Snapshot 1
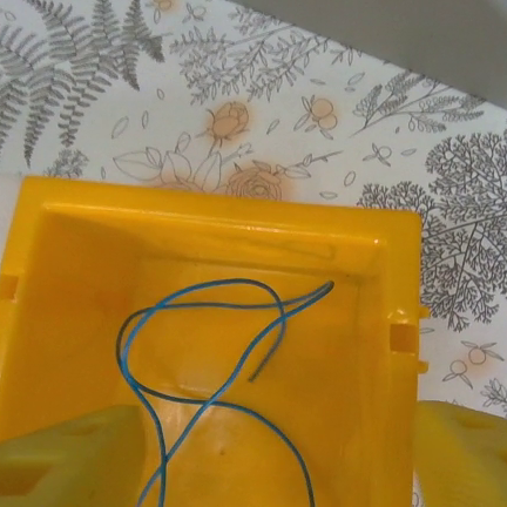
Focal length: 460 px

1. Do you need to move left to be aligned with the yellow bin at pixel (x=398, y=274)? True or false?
false
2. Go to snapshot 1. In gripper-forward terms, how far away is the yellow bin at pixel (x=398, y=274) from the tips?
4.0 cm
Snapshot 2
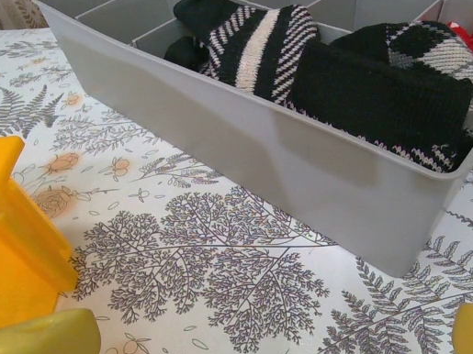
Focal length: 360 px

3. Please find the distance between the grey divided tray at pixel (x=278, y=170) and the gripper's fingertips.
10.3 cm
